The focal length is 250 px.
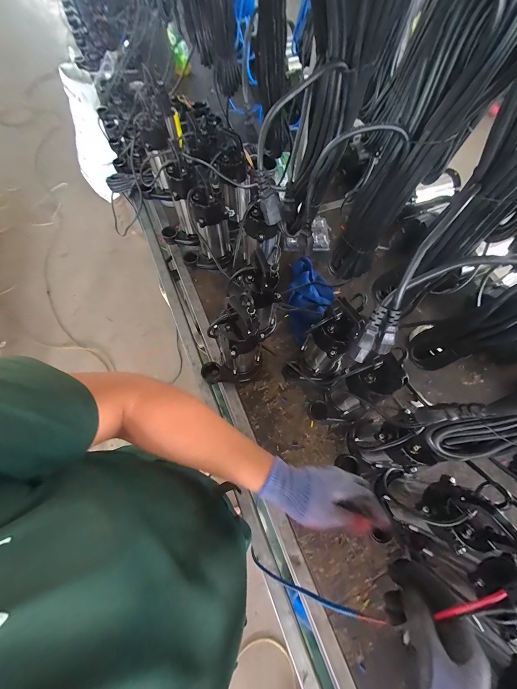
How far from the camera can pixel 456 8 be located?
200 mm

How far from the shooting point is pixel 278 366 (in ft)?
2.547

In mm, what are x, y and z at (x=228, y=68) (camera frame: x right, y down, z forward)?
(-77, -721, 665)

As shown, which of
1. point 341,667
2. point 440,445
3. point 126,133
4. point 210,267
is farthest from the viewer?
point 126,133

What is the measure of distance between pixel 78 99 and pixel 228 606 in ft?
7.346

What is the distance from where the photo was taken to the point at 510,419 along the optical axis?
0.261 meters

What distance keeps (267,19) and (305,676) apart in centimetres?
118.8

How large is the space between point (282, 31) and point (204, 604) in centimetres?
81.9

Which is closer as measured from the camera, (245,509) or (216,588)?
(216,588)

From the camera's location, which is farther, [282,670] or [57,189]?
[57,189]

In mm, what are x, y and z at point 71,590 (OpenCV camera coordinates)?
(-132, 173, 180)

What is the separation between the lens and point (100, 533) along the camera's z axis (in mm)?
213

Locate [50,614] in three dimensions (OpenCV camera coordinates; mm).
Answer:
(-136, 176, 166)

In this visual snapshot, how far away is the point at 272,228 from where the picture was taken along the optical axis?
660 mm

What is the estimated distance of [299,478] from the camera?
36.2cm

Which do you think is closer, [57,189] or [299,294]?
[299,294]

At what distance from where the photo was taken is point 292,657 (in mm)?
522

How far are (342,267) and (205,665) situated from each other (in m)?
0.529

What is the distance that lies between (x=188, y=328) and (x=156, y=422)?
0.535m

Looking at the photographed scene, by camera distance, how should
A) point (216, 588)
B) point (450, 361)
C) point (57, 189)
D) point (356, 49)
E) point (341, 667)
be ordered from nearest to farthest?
1. point (356, 49)
2. point (216, 588)
3. point (450, 361)
4. point (341, 667)
5. point (57, 189)

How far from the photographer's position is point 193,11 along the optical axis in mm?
686

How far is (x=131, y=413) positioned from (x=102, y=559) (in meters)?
0.149

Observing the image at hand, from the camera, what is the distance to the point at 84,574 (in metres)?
0.190
